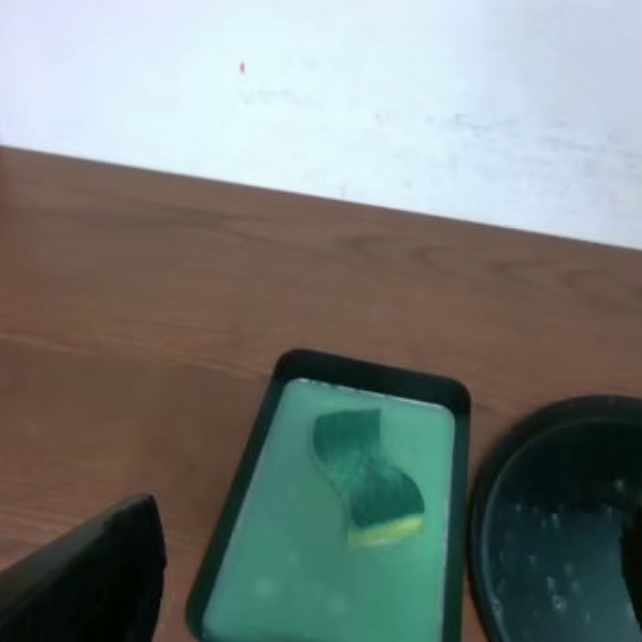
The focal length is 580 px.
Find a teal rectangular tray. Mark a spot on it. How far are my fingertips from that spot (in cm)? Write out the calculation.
Where the fingertips would meet: pixel (389, 527), depth ≈ 9.5 cm
Teal rectangular tray: pixel (266, 534), depth ≈ 46.1 cm
Ahead = object depth - fingertip depth = 46.1 - 9.5 = 36.6 cm
Right of the fingertips ≈ -10.2 cm
Down from the fingertips ≈ 13.6 cm
Distance = √(ahead² + right² + down²) = √(36.6² + (-10.2)² + 13.6²) = 40.4 cm
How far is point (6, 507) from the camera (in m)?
0.451
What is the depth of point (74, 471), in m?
0.480
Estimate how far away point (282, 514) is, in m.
0.475
